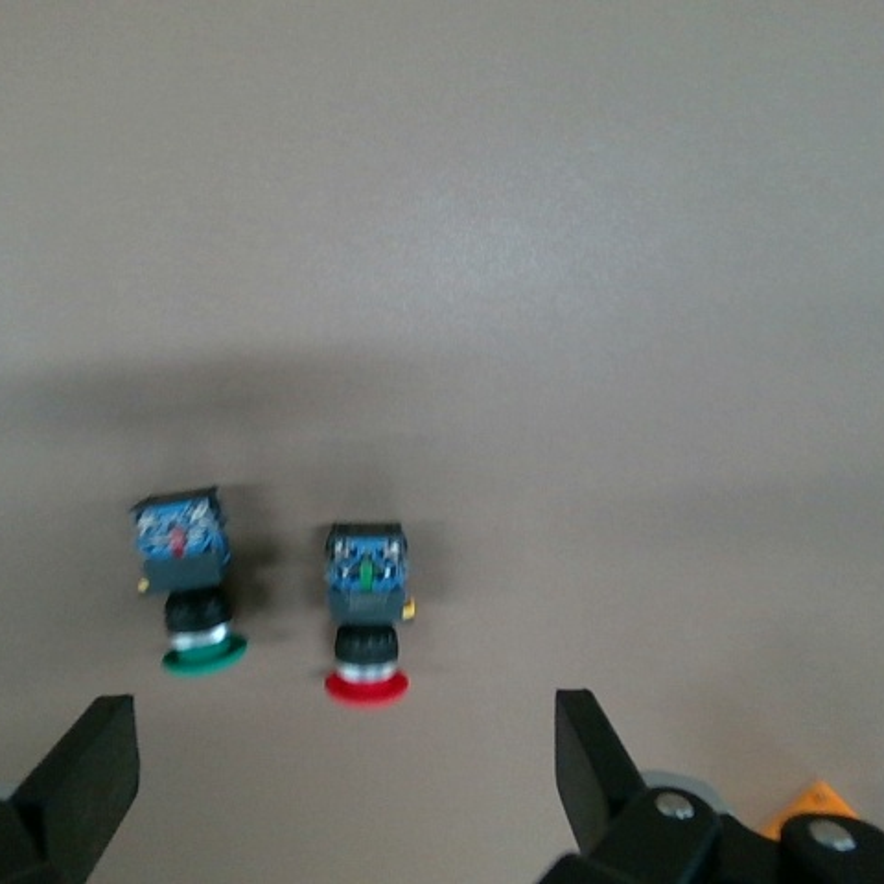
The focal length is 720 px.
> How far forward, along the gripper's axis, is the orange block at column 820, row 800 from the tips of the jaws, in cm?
18 cm forward.
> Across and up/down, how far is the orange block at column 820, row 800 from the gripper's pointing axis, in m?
Go 0.23 m right and 0.14 m down.
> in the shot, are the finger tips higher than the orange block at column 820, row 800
Yes.
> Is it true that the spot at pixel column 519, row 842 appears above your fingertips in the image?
No.
